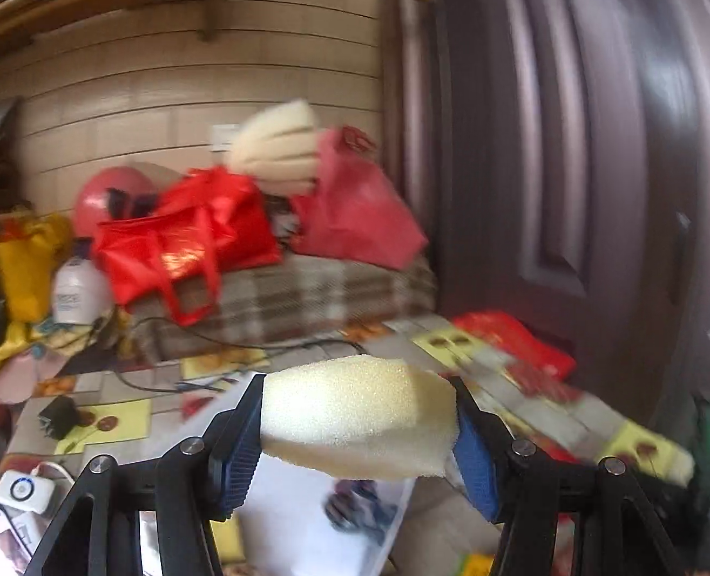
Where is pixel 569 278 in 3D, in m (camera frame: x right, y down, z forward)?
(0.508, -0.028, 0.672)

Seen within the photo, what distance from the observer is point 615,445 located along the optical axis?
29.6 centimetres

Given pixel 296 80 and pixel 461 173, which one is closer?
pixel 461 173

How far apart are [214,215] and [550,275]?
77.9 cm

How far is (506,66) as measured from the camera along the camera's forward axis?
2.332 ft

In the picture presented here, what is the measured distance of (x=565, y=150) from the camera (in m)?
0.624

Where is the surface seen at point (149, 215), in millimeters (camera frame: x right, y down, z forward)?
(-477, -174, 655)

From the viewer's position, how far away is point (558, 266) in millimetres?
700

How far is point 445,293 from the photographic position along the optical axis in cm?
85.8

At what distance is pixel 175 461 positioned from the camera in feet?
0.202

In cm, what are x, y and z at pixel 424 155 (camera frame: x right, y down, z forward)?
(18.9, -36.4, 84.4)

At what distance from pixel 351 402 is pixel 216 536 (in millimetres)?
238

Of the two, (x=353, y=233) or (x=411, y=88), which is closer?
(x=353, y=233)

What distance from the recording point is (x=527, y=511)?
0.149 feet

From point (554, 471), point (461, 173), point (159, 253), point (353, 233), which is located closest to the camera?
point (554, 471)

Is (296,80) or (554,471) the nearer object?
(554,471)

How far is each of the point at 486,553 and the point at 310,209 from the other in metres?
0.775

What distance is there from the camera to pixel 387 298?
766 mm

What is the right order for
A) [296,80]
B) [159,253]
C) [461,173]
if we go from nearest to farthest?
[159,253] → [461,173] → [296,80]

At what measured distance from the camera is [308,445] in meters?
0.075

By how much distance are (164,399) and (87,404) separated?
14.5cm

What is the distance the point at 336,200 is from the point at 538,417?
57.2 cm

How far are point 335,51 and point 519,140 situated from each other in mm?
678
